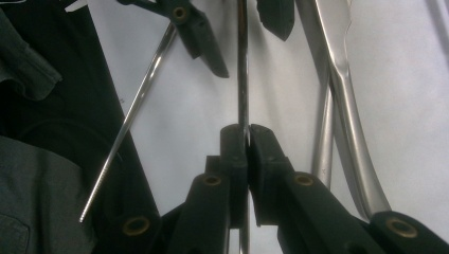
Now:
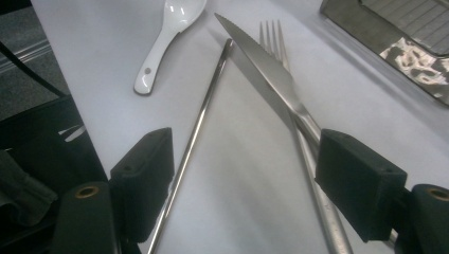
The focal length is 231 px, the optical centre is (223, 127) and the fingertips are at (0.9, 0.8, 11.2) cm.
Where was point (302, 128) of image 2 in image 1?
[335, 89]
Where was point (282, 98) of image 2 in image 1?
[327, 45]
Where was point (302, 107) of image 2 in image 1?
[345, 63]
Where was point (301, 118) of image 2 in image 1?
[339, 76]
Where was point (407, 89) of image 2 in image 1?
out of view
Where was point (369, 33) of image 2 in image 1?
out of view
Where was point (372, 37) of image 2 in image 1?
out of view
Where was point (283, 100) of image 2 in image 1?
[328, 47]
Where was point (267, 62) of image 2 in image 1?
out of view
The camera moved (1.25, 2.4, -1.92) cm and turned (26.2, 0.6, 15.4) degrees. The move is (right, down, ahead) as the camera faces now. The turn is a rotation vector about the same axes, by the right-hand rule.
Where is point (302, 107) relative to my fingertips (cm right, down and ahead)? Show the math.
Same point in image 1: (345, 63)
Lens distortion: small
Corrected for the turn = (345, 63) rotated by (-26.2, -0.6, -15.4) degrees = (330, 141)
Disparity in y = 141 - 107 = 34 px
Pixels from centre = 141 - 127 = 14 px
Depth = (focal length * move down - pixels from centre * move ahead) / disparity = (231 * 2.4 - 14 * (-1.92)) / 34 = (554.4 - (-26.88)) / 34 = 581.28 / 34 = 17.1 cm
Right of the camera = (x - centre x) * depth / focal length = (302 - 223) * 17.1 / 231 = 5.8 cm
Down from the camera = (y - centre y) * depth / focal length = (107 - 127) * 17.1 / 231 = -1.5 cm
From the fingertips = (right, down, depth) - fingertips = (5.8, -1.5, 17.1) - (0.9, 0.8, 11.2) = (4.9, -2.3, 5.9) cm
Would closing now pinch that exact spot? no
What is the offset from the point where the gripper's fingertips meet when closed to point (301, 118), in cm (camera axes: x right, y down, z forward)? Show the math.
Same point in image 1: (339, 76)
Lens distortion: small
Corrected for the turn = (339, 76) rotated by (-26.2, -0.6, -15.4) degrees = (330, 154)
Disparity in y = 154 - 118 = 36 px
Pixels from centre = 154 - 127 = 27 px
Depth = (focal length * move down - pixels from centre * move ahead) / disparity = (231 * 2.4 - 27 * (-1.92)) / 36 = (554.4 - (-51.84)) / 36 = 606.24 / 36 = 16.8 cm
Right of the camera = (x - centre x) * depth / focal length = (301 - 223) * 16.8 / 231 = 5.7 cm
Down from the camera = (y - centre y) * depth / focal length = (118 - 127) * 16.8 / 231 = -0.7 cm
From the fingertips = (right, down, depth) - fingertips = (5.7, -0.7, 16.8) - (0.9, 0.8, 11.2) = (4.8, -1.5, 5.6) cm
Would closing now pinch that exact spot? no
